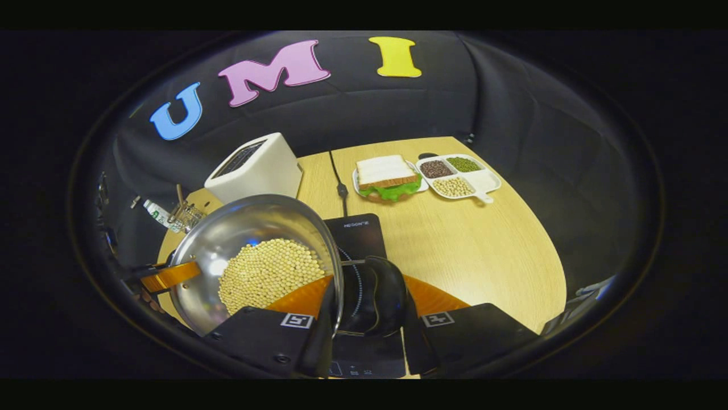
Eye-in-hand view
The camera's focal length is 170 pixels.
<question>Which one's nearer, the divided bean tray or the point at column 318, row 122?</question>
<answer>divided bean tray</answer>
<question>Locate a white toaster and estimate the distance from the camera (centimetres).</question>
<answer>column 256, row 165, 21.0 cm</answer>
<question>Tell me the distance from the viewpoint to the point at column 371, row 90. (in centimetres)</question>
<answer>38.2</answer>
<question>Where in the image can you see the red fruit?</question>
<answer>not visible</answer>
<question>Does the steel pot or the point at column 408, row 236 sit farther from the camera?</question>
<answer>point at column 408, row 236</answer>
